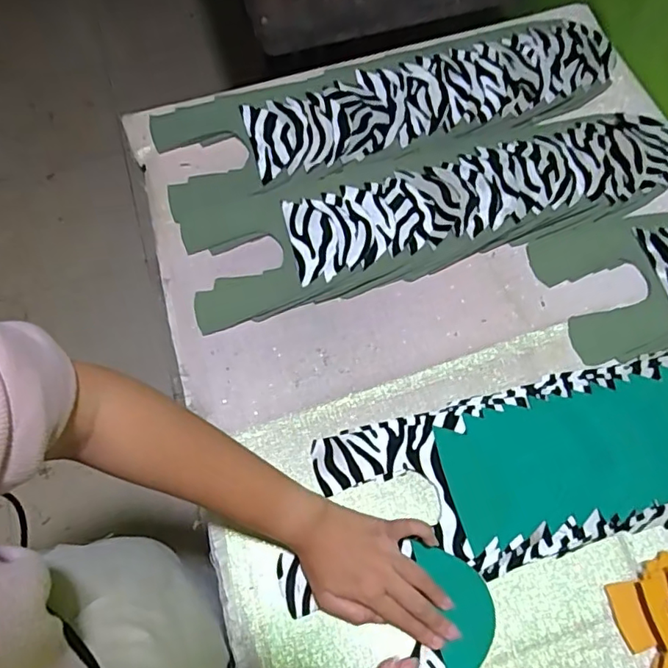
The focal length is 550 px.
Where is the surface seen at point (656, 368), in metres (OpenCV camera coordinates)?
(0.308, 0.034, 0.512)

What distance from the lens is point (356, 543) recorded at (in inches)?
16.93

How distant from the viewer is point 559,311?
56.3cm

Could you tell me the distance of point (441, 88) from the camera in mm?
695

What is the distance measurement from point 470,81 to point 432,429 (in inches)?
17.43

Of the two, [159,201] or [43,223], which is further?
[43,223]

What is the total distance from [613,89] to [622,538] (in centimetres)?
53.8

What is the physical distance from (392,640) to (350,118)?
563 millimetres

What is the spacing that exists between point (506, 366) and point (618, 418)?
11.0cm

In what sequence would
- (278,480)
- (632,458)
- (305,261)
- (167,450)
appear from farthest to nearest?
(305,261) > (632,458) > (278,480) > (167,450)

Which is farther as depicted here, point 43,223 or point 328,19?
point 43,223

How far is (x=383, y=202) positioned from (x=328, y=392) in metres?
0.230

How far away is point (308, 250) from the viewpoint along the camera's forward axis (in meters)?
0.602

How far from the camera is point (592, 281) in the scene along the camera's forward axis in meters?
0.572

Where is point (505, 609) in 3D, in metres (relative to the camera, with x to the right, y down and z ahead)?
(0.143, 0.231, 0.436)

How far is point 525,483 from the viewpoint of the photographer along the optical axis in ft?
1.548

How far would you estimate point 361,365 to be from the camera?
21.53 inches

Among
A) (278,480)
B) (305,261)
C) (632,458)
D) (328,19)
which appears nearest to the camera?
(278,480)

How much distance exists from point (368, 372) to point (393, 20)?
1.774 feet

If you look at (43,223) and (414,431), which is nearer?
(414,431)

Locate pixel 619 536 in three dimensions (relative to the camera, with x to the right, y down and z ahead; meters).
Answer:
(0.245, 0.175, 0.450)

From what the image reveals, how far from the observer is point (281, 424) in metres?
0.522

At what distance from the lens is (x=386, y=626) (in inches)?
17.04
